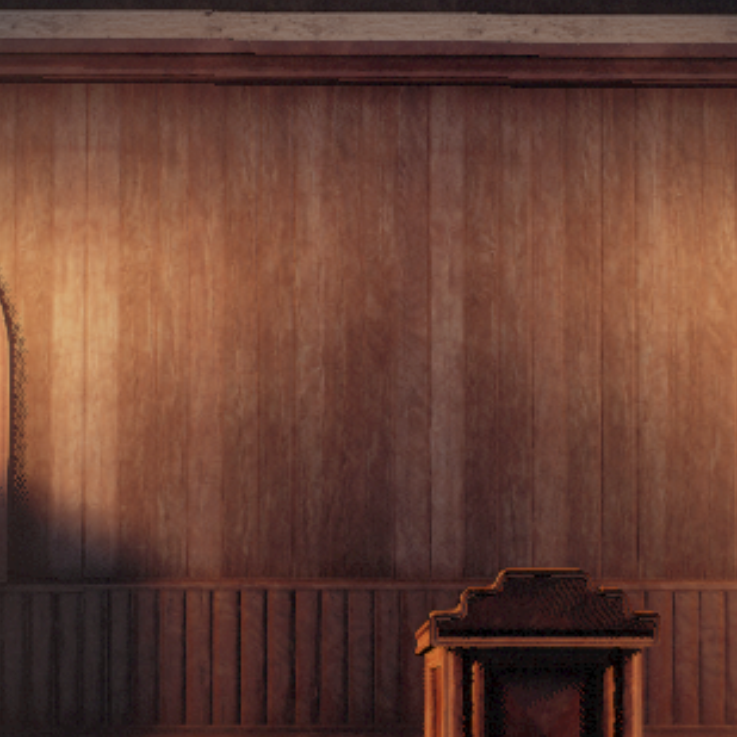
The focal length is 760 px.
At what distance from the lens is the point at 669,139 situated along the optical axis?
182 inches

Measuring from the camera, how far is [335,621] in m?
4.32

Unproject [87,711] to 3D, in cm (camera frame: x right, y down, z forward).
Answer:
(-161, 196, 423)

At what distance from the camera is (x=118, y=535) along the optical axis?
4.34m

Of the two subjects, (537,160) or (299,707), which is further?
(537,160)

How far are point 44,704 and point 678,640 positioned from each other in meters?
3.66

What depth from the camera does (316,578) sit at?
4365 mm

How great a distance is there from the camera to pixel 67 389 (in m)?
4.38

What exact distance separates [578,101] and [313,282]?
6.20ft

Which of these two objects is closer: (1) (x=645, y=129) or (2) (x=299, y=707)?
(2) (x=299, y=707)

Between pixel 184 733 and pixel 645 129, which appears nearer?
pixel 184 733

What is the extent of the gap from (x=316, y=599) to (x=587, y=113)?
3.25m

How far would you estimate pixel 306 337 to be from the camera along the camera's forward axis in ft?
14.6

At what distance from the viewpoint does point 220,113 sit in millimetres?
4517

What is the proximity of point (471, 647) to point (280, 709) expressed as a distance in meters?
2.38

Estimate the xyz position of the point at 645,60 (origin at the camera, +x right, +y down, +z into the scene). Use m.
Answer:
(1.60, -1.78, 4.57)

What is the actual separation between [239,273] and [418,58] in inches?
63.7

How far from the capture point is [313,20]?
4478 mm

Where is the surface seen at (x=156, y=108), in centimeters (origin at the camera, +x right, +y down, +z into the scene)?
(-125, -151, 450)

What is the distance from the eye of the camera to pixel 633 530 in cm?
446

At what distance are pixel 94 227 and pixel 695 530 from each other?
3924 millimetres
